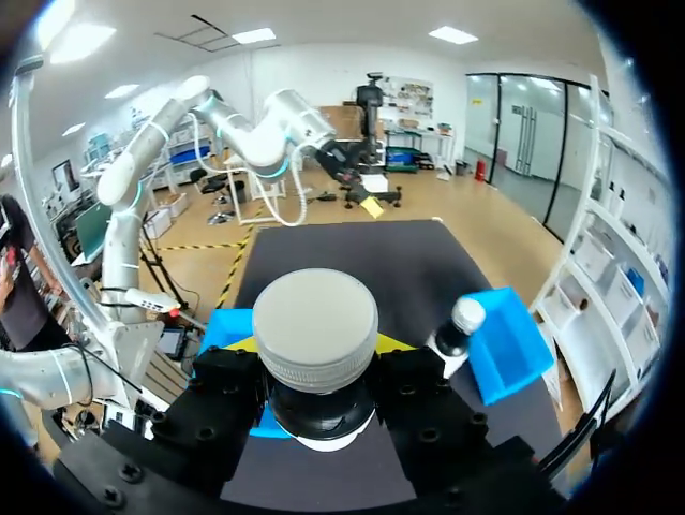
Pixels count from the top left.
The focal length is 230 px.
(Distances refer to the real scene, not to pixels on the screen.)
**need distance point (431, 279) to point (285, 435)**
Straight line: 495 millimeters.

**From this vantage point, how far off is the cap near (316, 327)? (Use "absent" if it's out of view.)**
70 millimeters or so.

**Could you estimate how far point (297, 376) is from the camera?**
It's roughly 66 millimeters from the lens.

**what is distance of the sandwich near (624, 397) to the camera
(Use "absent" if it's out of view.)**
absent

